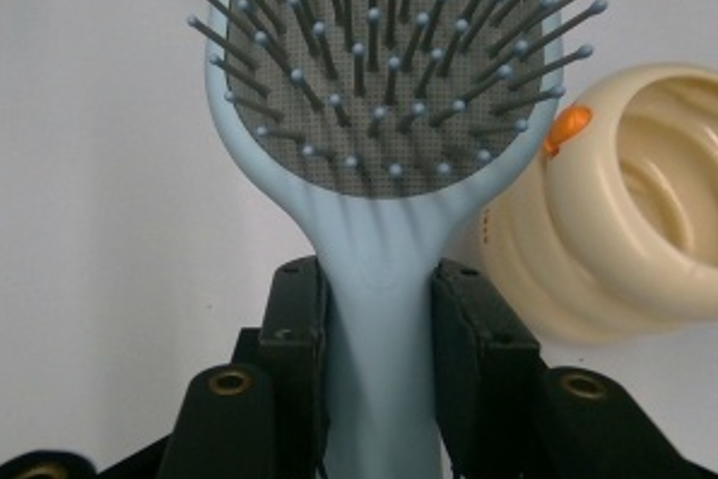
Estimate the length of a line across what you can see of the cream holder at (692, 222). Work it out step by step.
True size ≈ 9.6 cm
Edges: (621, 73), (673, 325)
Size in the image = √((673 - 621)² + (325 - 73)²) = 257 px
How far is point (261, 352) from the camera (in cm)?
7.0
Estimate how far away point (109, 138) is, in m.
0.266
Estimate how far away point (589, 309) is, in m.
0.216
